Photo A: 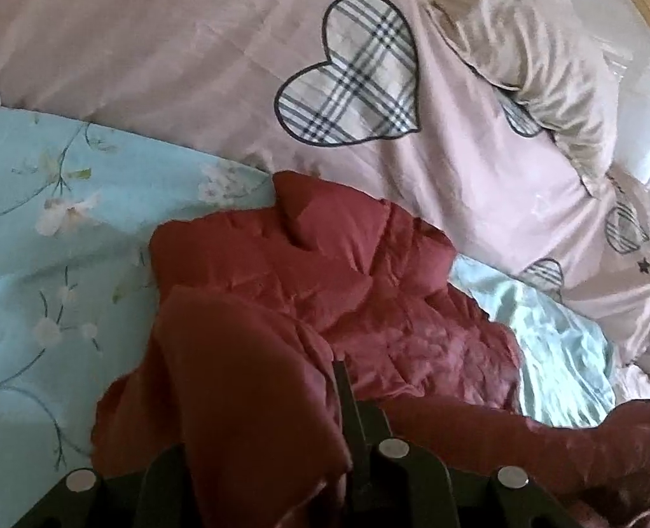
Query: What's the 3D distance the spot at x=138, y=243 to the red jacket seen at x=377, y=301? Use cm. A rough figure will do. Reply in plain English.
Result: As the crow flies, the spot at x=138, y=243 to the red jacket seen at x=377, y=301 is 24 centimeters.
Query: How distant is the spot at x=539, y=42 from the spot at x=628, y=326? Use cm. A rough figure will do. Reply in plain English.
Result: Measured point to point, the spot at x=628, y=326 and the spot at x=539, y=42 are 74 centimeters apart.
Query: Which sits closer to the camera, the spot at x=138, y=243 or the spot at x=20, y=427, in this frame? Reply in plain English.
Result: Between the spot at x=138, y=243 and the spot at x=20, y=427, the one more in the foreground is the spot at x=20, y=427.
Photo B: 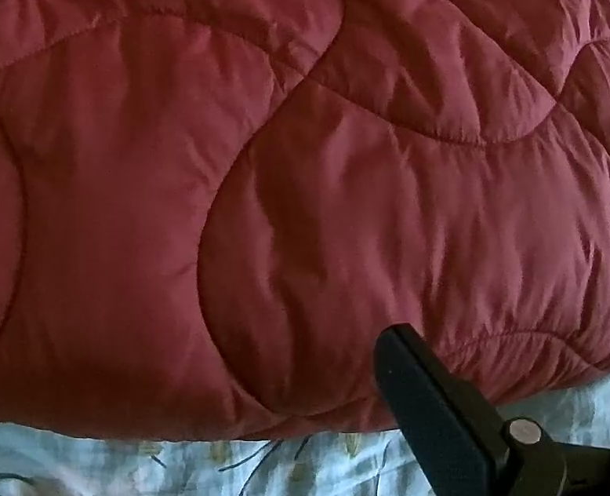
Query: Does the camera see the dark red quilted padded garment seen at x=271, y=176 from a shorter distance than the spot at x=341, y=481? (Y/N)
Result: Y
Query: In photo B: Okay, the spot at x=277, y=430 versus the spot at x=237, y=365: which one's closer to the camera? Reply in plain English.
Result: Looking at the spot at x=277, y=430 and the spot at x=237, y=365, the camera sits closer to the spot at x=237, y=365.
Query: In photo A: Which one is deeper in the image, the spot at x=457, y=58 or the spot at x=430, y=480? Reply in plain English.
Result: Measured from the camera, the farther of the spot at x=430, y=480 and the spot at x=457, y=58 is the spot at x=457, y=58.
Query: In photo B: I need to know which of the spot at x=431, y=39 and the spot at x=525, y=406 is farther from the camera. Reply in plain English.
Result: Looking at the spot at x=431, y=39 and the spot at x=525, y=406, the one further back is the spot at x=525, y=406.
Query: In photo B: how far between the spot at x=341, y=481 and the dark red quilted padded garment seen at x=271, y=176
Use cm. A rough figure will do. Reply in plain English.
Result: Straight-line distance, the spot at x=341, y=481 to the dark red quilted padded garment seen at x=271, y=176: 15 centimeters.
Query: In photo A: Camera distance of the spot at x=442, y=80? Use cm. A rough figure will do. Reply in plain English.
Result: The distance between the camera and the spot at x=442, y=80 comes out to 46 centimeters.
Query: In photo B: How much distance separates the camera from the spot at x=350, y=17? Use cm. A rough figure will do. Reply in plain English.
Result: Measured from the camera, the spot at x=350, y=17 is 20 centimeters away.
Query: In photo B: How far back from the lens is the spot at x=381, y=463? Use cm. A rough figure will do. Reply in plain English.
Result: The spot at x=381, y=463 has a depth from the camera of 23 centimeters.
